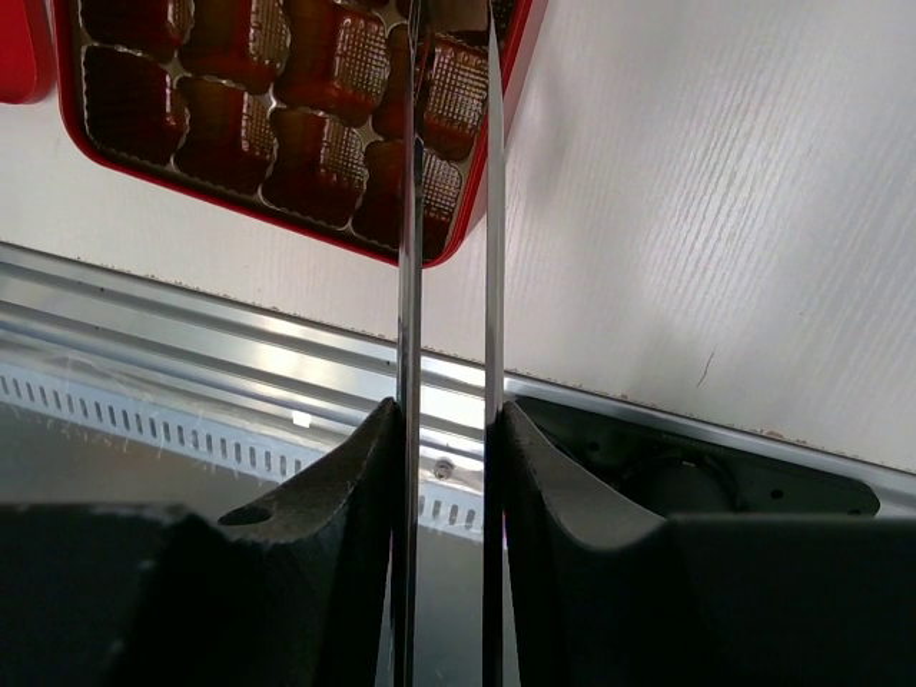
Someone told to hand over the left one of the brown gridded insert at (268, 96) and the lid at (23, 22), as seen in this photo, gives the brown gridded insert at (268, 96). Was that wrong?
yes
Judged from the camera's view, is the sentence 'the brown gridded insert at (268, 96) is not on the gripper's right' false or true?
true
